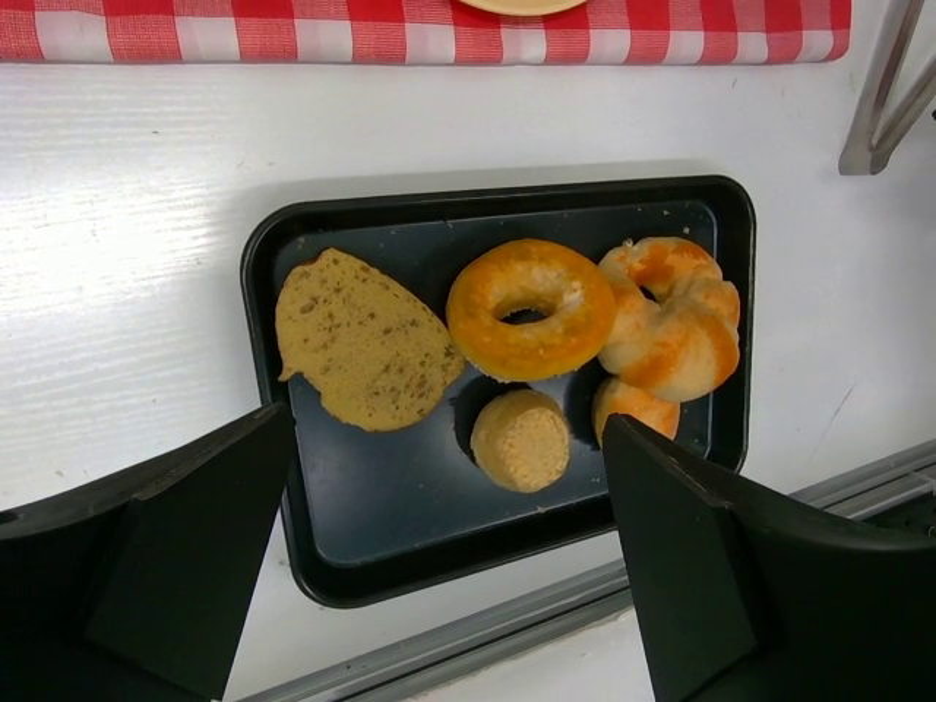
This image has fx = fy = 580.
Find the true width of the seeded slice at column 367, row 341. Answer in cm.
10.7 cm
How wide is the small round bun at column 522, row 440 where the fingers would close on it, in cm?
6.1 cm
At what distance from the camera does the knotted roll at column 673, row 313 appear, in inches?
14.0 in
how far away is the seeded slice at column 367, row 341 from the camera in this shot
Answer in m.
0.316 m
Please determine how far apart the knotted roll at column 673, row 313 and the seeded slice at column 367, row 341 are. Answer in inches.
7.4 in
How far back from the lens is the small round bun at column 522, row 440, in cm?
35.2 cm
